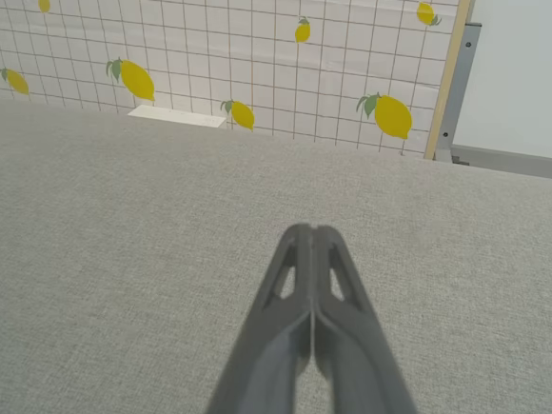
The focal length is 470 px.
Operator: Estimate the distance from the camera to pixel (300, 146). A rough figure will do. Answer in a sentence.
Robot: I'd say 20 inches.
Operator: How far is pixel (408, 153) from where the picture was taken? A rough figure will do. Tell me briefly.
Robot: Depth: 39 inches.
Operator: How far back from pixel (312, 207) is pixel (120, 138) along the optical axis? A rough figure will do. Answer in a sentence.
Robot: Pixel (120, 138) is 4 inches farther back.
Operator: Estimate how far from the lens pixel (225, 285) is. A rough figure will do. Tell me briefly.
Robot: Around 13 inches.
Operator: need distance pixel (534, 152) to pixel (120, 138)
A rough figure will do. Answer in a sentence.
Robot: The distance is about 38 inches.
